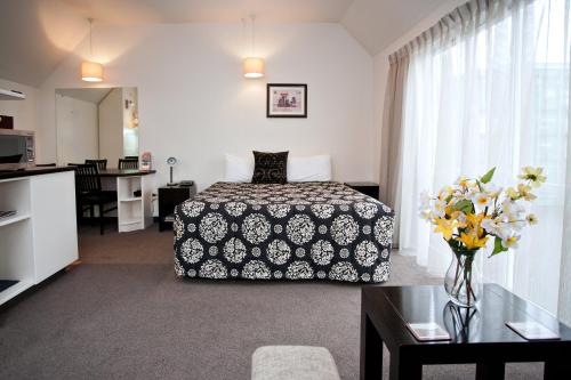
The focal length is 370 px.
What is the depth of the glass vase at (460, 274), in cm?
129.9
